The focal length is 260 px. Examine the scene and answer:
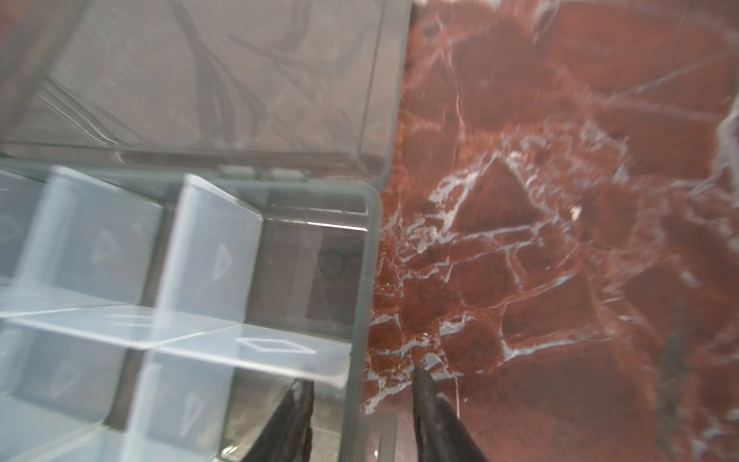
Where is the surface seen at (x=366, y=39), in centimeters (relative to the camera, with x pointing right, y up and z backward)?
(0.5, 12.0, -17.2)

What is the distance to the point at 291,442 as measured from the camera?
0.217 feet

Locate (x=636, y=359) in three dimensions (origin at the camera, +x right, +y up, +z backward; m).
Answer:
(0.125, -0.054, -0.117)

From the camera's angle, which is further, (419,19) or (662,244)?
(419,19)

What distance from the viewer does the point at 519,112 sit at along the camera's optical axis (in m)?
0.147

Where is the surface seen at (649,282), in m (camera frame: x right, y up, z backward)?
(0.136, -0.022, -0.122)

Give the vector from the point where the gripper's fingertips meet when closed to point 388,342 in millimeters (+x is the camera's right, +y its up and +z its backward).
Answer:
(16, -3, -41)

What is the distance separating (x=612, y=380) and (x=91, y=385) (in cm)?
26.9

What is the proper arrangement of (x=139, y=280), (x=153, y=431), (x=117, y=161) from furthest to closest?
(x=117, y=161)
(x=139, y=280)
(x=153, y=431)

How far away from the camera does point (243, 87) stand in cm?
18.2

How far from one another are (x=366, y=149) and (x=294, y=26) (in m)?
0.106

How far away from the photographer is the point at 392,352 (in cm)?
13.4

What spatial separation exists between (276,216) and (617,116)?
0.641 feet

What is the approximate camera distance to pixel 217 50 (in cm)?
19.2

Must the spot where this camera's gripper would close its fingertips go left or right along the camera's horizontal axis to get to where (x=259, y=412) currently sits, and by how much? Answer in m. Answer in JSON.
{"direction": "left", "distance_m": 0.052}

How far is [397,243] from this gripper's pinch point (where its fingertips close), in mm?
70

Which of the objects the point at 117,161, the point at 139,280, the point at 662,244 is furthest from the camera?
the point at 117,161

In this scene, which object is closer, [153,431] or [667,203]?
[153,431]

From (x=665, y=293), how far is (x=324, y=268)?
164mm

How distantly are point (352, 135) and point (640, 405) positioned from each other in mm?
186

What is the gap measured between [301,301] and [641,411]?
0.163m

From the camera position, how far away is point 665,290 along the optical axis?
12.0cm

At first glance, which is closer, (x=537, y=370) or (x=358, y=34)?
(x=537, y=370)

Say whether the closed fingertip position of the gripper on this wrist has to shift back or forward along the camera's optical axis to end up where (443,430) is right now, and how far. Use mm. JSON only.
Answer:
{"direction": "back", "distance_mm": 29}

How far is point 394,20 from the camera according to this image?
0.562ft

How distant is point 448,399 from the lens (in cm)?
12.6

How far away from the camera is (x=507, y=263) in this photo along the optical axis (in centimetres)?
13.3
